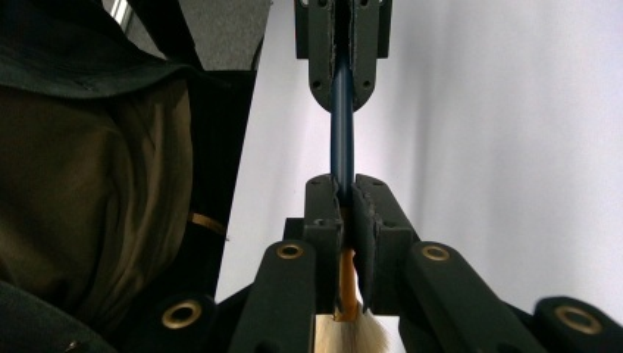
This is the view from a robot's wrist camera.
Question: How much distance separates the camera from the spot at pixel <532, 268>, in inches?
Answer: 7.6 inches.

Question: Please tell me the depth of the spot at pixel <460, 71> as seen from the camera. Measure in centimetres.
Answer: 23.5 centimetres.

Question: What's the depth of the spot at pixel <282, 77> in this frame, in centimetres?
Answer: 25.4 centimetres.

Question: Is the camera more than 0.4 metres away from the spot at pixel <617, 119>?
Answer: No.

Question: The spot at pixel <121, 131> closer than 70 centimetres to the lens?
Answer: Yes.

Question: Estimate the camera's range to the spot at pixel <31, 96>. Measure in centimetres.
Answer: 26.9 centimetres.

